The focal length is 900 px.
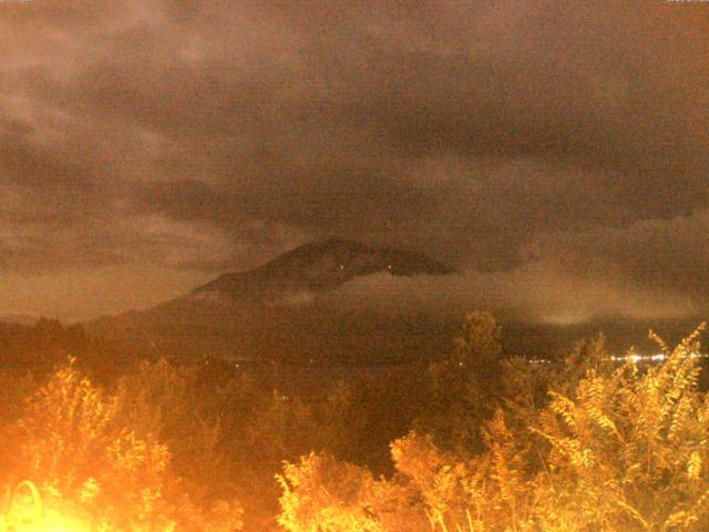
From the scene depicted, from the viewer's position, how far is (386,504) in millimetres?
12891

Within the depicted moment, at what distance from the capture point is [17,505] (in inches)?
403

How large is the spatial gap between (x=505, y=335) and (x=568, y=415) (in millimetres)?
16102

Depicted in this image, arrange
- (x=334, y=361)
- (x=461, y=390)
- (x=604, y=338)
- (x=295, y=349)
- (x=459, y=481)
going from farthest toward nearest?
(x=295, y=349) → (x=334, y=361) → (x=461, y=390) → (x=604, y=338) → (x=459, y=481)

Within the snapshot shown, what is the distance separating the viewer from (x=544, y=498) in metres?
7.60

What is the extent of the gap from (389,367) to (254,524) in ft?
34.8

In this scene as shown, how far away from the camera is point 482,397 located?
2102cm

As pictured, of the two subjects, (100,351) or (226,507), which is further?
(100,351)

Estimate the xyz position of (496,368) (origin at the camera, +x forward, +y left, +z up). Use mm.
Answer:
(21719, -3442, -2478)

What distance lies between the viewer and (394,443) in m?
12.3

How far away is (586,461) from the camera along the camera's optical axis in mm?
7062

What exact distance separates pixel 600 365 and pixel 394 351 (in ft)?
124

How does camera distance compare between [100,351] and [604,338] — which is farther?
[100,351]

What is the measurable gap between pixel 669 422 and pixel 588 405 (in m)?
0.67

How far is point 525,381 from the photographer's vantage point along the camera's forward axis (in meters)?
18.6

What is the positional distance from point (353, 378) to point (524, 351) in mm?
16124

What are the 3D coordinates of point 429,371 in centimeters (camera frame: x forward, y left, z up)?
(2380, -198, -280)

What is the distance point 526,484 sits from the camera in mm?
9508

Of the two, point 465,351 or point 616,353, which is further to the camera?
point 465,351

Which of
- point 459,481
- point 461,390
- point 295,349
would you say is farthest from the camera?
point 295,349

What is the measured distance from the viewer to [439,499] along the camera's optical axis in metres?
10.5

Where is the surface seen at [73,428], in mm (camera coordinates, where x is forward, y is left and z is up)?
(12609, 3942, -2278)

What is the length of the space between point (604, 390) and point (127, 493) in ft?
22.9
